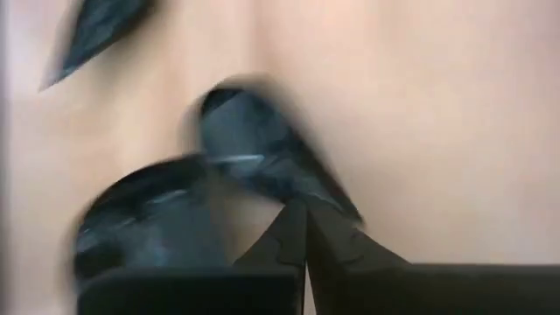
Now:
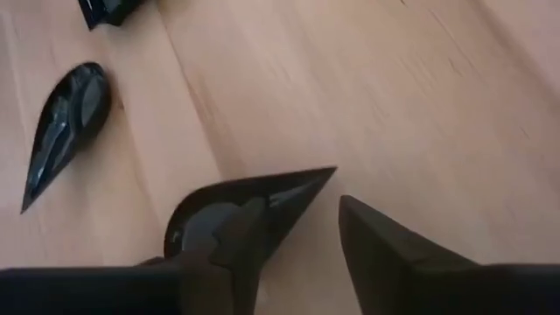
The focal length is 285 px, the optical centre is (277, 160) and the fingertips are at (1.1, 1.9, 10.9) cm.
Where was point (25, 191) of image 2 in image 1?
[53, 65]
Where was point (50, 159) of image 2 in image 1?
[93, 35]
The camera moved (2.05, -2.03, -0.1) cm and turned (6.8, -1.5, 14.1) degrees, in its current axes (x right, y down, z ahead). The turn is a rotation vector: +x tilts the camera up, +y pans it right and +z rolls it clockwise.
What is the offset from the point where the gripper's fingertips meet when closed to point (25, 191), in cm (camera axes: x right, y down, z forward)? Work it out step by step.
Match in image 1: (53, 65)
Lens distortion: small
Corrected for the turn = (53, 65) rotated by (-6.8, 1.5, -14.1) degrees = (58, 156)
Shift in y = 156 - 191 = -35 px
Pixels from centre = 156 - 160 = -4 px
Depth = (focal length × move down - pixels from centre × move ahead) / shift = (285 × (-2.03) - (-4) × (-0.1)) / (-35) = (-578.55 - 0.4) / (-35) = -578.95 / (-35) = 16.5 cm
Right of the camera ≈ -14.8 cm
Down from the camera ≈ 1.8 cm
Offset = (right, down, depth) - fingertips = (-14.8, 1.8, 16.5) - (1.1, 1.9, 10.9) = (-15.9, -0.1, 5.6) cm
Between the fingers? no
